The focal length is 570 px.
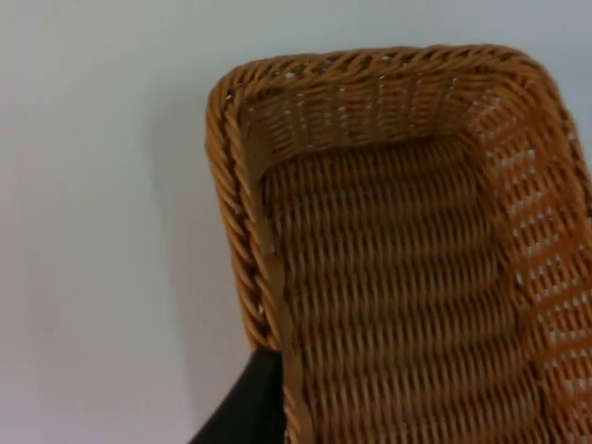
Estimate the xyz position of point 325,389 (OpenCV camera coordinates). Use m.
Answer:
(0.013, 0.079, 0.285)

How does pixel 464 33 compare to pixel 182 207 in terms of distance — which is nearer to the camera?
pixel 182 207

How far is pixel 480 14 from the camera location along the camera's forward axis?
1.312 feet

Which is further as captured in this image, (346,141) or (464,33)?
(464,33)

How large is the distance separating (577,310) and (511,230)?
56 millimetres

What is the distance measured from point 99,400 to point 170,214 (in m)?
0.100

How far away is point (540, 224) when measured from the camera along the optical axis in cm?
31.0

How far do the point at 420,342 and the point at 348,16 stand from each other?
0.216 meters

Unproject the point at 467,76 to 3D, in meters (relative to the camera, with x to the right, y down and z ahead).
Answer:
(0.089, -0.083, 0.303)

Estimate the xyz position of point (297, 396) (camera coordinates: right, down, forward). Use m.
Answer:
(-0.001, 0.069, 0.238)

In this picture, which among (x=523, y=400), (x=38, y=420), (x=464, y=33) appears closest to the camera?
(x=38, y=420)

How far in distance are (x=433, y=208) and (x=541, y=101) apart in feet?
0.264

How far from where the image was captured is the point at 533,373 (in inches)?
12.36

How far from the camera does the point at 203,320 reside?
0.294m

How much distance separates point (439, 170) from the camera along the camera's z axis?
33.9cm

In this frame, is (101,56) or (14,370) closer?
(14,370)

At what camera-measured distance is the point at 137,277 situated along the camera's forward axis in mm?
294

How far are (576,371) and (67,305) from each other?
26.0cm

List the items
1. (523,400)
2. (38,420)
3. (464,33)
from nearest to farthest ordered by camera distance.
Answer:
(38,420) < (523,400) < (464,33)

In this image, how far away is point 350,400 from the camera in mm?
287

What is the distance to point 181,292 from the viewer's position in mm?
296

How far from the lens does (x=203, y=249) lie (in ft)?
1.004

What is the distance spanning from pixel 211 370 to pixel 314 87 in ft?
0.497
